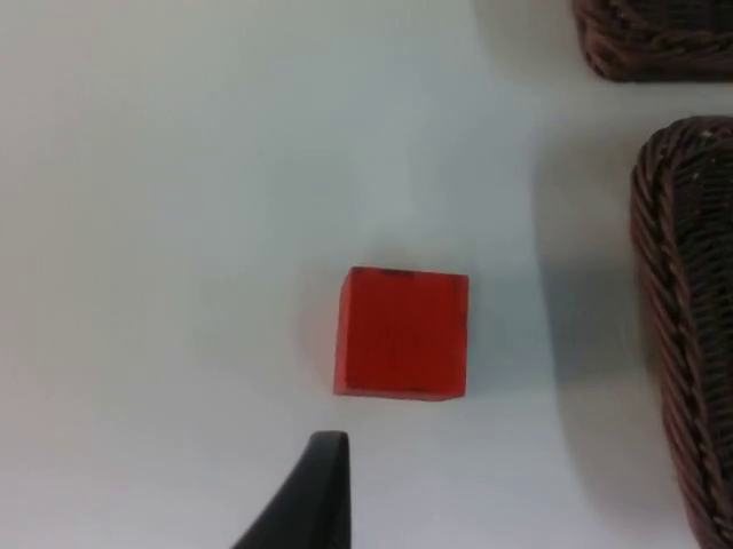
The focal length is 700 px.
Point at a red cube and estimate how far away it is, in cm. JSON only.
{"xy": [403, 319], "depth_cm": 27.7}
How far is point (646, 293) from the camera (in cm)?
28.4
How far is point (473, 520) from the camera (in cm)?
31.3
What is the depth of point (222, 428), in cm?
30.7
